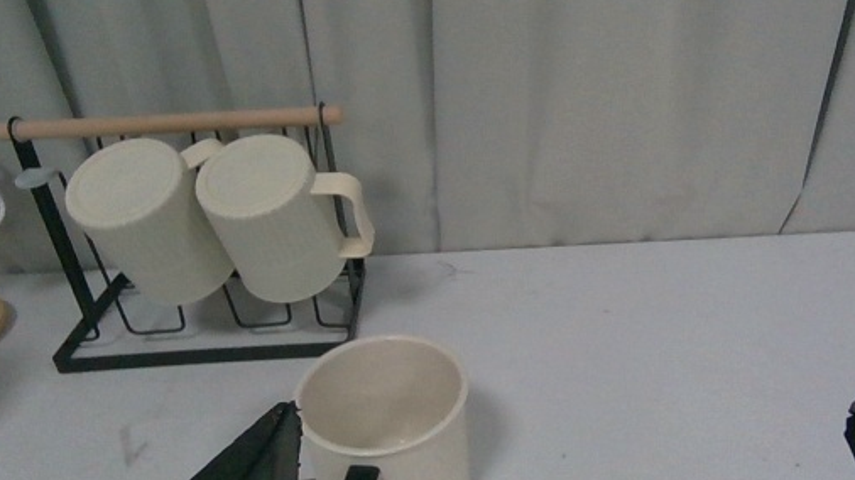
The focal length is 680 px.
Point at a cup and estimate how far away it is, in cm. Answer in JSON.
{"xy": [381, 403], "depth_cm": 42.7}
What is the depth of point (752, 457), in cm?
42.4
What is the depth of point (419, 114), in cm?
55.4
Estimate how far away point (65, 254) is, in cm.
52.3
